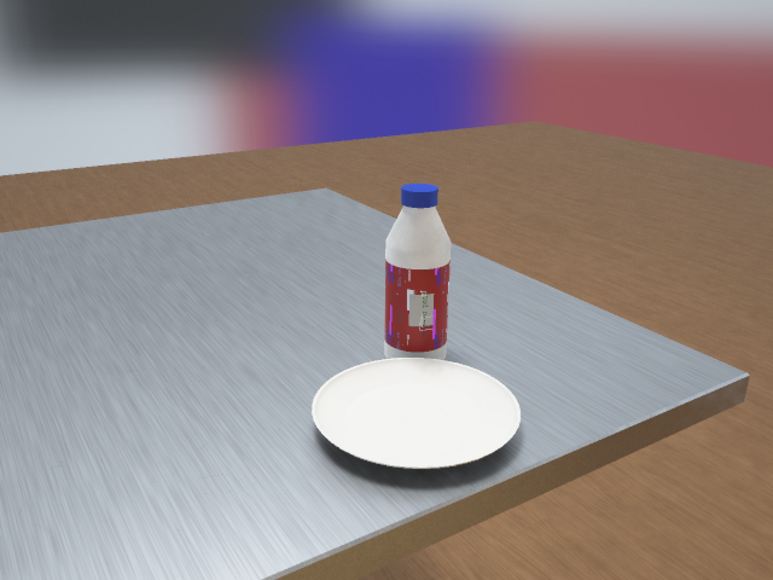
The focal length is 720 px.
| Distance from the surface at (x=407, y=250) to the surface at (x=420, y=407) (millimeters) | 125 |
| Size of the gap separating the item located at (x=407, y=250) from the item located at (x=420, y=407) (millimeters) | 9 |
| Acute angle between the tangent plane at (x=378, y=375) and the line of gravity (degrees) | 66 |
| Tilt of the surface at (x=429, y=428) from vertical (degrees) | 90 |
